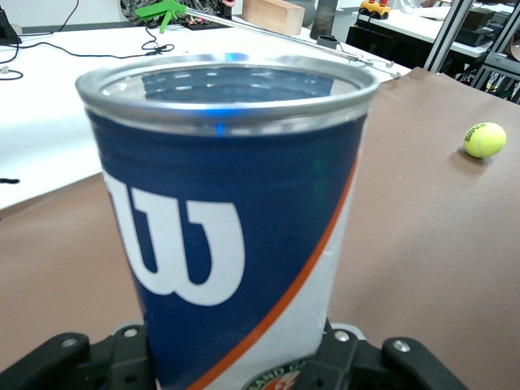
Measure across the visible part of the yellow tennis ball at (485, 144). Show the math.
Physical size ≈ 6.7 cm
Edges: (485, 123), (485, 157)
Size in the image = 157 - 123 = 34 px
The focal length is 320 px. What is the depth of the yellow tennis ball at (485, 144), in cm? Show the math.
Distance from the camera = focal length · physical size / size in the image = 320 · 6.7 / 34 = 63.1 cm
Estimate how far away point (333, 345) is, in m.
0.10
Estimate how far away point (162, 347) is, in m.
0.10
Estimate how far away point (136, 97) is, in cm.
10.3
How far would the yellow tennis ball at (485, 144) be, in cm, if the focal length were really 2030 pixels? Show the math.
Distance from the camera = focal length · physical size / size in the image = 2030 · 6.7 / 34 = 400.0 cm
